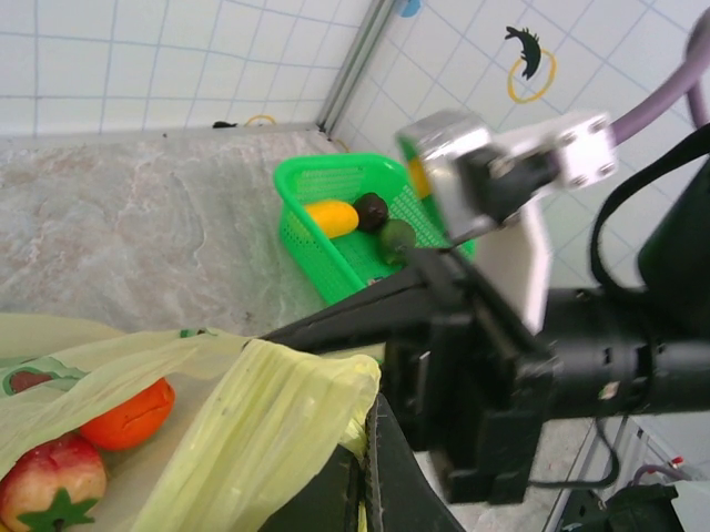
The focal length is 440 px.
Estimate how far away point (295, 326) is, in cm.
17.4
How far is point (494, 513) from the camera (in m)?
0.06
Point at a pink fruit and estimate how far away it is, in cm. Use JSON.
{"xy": [56, 482], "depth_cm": 27.9}
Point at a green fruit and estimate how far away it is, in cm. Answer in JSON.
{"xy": [397, 237], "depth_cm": 64.3}
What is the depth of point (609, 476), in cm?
56.6
